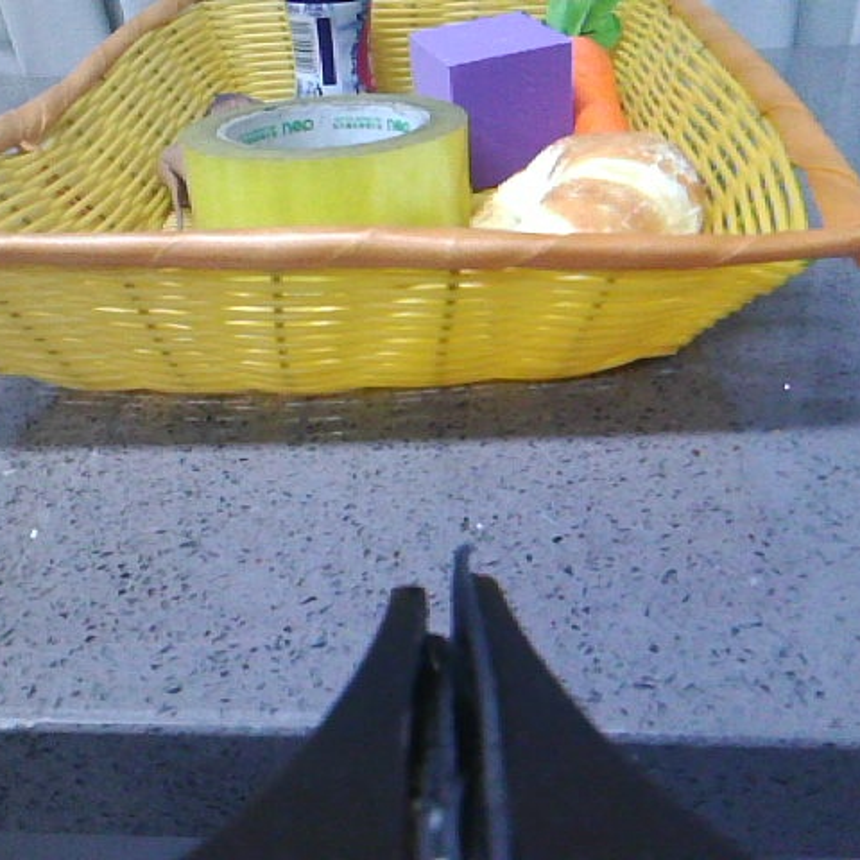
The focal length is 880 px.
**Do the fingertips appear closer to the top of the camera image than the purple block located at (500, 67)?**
No.

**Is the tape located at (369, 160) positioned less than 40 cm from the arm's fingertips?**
Yes.

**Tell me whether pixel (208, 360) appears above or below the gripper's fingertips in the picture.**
Above.

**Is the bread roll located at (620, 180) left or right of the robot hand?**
right

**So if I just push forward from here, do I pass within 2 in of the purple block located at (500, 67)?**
No.

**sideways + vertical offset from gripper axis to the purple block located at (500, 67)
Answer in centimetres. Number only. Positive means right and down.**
[2.6, -7.5]

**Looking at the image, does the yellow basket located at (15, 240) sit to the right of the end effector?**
No.

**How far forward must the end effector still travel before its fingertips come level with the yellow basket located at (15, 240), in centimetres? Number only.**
13.6

